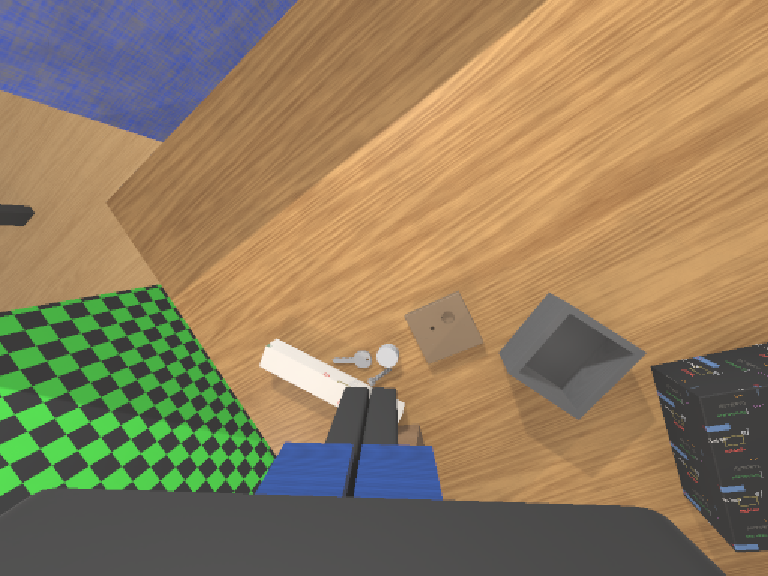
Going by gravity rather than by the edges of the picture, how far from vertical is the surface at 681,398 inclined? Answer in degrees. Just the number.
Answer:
0
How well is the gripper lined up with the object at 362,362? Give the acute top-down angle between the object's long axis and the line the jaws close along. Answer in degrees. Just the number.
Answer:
7
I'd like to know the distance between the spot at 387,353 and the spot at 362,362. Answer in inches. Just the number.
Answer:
1.5
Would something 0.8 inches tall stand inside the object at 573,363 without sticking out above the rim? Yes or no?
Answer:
Yes
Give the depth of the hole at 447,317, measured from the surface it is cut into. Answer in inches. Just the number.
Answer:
0.2
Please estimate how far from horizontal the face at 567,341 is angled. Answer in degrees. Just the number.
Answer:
0
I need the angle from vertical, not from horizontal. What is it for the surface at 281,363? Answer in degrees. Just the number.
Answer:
89
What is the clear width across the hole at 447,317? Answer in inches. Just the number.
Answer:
0.5
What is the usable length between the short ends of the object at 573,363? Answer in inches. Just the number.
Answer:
2.7
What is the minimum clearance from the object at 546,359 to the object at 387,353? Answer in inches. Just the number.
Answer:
4.3
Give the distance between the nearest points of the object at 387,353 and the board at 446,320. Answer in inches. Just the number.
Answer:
1.1
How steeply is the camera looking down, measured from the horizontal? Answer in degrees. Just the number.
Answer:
74
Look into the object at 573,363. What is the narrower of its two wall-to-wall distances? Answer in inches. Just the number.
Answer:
2.4
